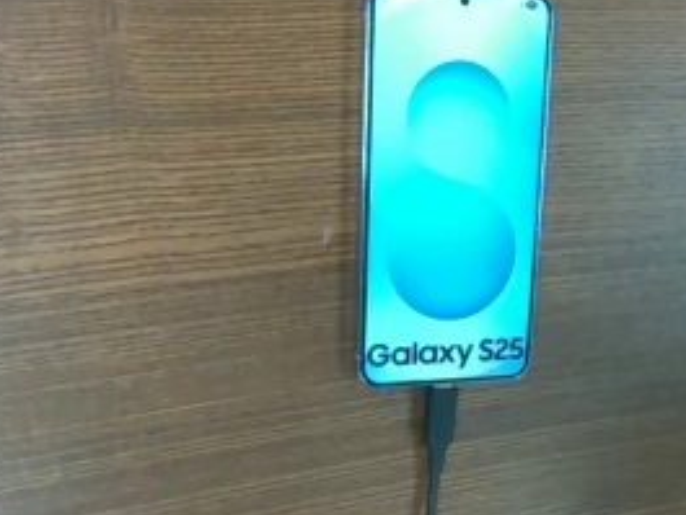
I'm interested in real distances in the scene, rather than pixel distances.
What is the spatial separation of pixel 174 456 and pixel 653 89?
0.235m

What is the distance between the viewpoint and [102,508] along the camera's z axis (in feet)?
0.996

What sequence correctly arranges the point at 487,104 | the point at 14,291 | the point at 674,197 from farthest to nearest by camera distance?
the point at 674,197
the point at 487,104
the point at 14,291

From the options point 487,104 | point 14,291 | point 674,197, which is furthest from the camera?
point 674,197

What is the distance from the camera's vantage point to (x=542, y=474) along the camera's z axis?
349 millimetres

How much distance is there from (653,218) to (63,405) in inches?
9.47

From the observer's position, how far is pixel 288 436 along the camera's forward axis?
317 millimetres

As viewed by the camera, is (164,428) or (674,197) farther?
(674,197)

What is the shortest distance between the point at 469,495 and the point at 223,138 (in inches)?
6.86

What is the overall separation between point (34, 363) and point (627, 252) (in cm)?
23.2

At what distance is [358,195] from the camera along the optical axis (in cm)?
30.9

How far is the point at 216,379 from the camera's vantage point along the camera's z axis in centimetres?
30.7

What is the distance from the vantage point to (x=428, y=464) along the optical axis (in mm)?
334

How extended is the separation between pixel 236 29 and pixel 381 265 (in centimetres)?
9.5

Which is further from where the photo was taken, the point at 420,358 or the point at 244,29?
the point at 420,358

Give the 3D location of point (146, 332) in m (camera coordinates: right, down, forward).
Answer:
(-0.068, 0.027, 0.298)

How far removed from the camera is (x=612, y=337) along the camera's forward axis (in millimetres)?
347

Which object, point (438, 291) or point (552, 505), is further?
point (552, 505)

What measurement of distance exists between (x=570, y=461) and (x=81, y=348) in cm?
20.4

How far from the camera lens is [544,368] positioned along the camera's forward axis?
1.118 ft

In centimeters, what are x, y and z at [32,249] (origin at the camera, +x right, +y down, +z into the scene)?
(-10.2, -0.2, 28.5)

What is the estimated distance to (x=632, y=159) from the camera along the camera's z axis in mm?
336

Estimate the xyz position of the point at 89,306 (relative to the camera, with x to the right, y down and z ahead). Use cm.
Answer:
(-8.6, 1.7, 29.2)
